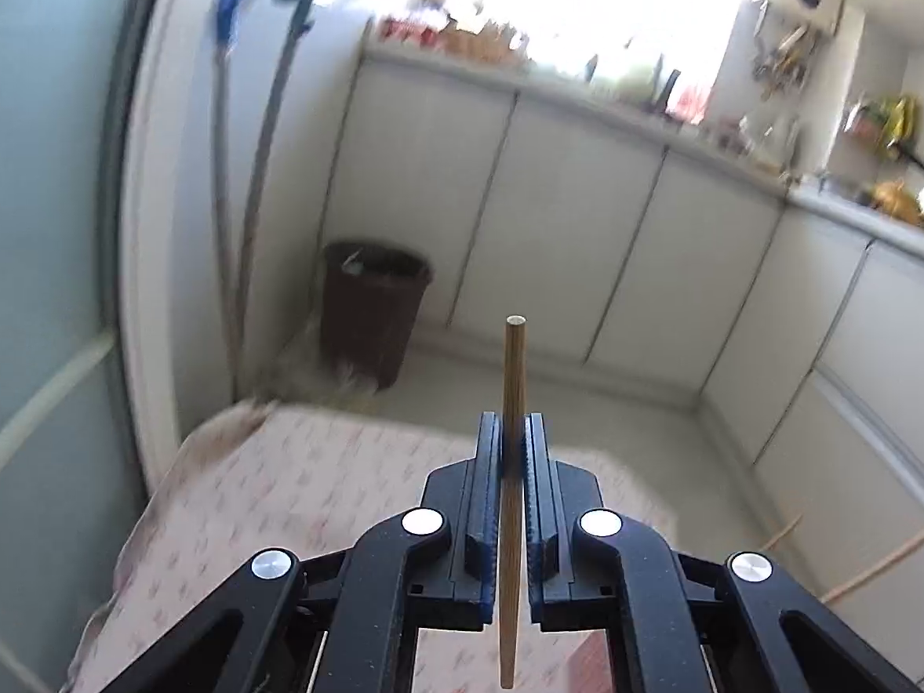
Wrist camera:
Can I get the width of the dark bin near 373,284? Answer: 21.5 centimetres.
